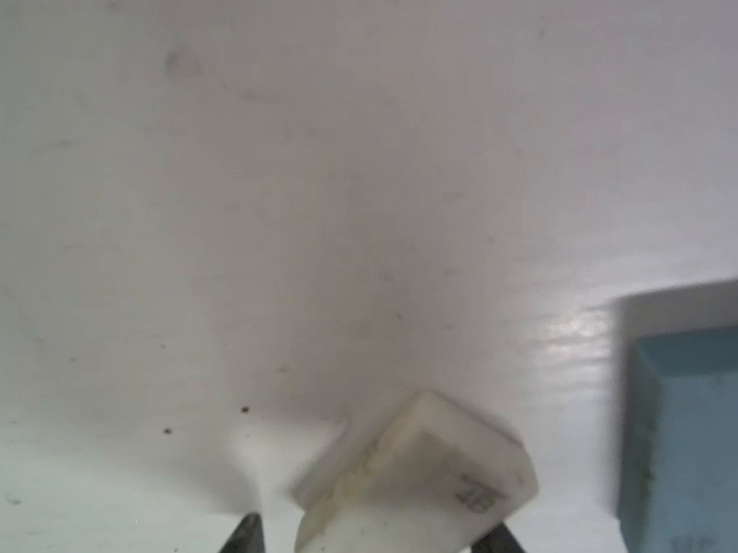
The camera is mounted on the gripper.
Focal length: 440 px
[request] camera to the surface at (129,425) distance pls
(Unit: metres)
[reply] 0.090
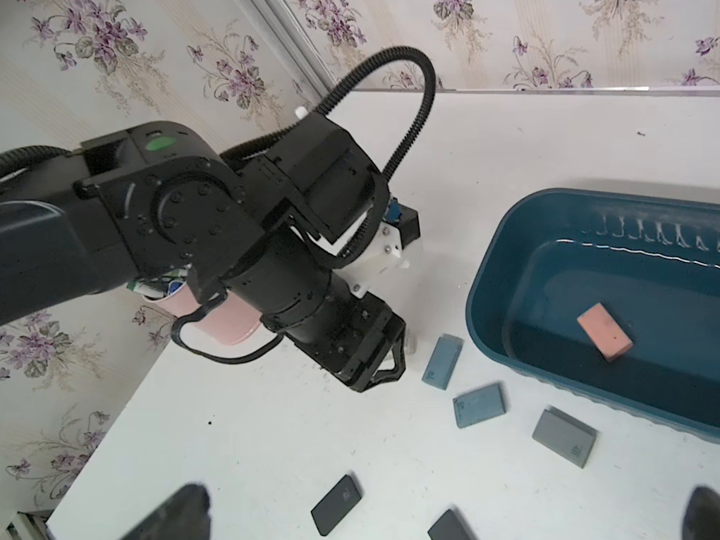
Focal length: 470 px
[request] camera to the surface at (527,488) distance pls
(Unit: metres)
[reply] 0.372
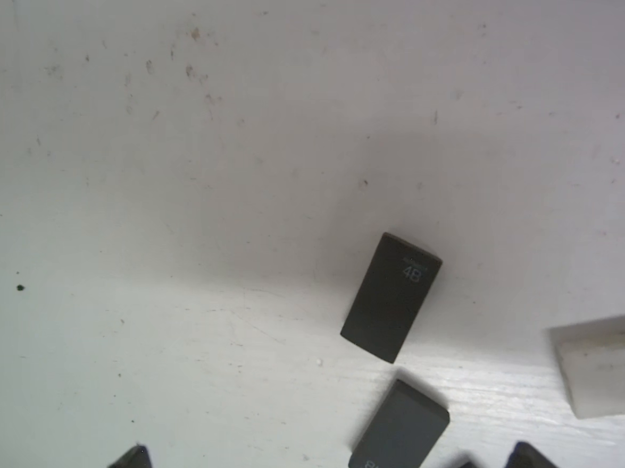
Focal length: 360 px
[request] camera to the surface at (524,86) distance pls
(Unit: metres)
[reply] 0.126
